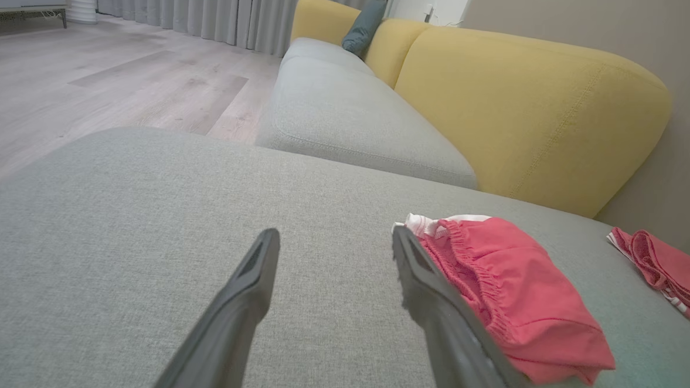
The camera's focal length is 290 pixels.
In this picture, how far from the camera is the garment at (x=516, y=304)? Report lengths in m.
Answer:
0.218
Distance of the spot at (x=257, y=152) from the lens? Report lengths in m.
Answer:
0.429
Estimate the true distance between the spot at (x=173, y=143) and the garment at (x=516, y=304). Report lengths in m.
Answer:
0.431
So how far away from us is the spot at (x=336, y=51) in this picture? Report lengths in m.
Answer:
2.063
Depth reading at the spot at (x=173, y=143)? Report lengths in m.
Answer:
0.384
